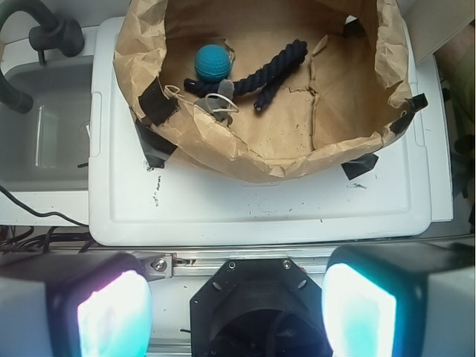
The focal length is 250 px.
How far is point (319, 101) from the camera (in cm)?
29.7
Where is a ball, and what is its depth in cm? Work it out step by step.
Position in the image: (212, 59)
Opposite edges: (213, 44), (213, 82)
Size in the image = 82 − 44 = 38 px
True size ≈ 4.1 cm
Depth = focal length × true size ÷ size in the image = 250 × 4.1 ÷ 38 = 27.0 cm
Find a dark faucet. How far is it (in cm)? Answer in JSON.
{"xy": [56, 33], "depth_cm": 28.5}
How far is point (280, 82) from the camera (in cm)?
29.4
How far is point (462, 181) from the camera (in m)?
0.29
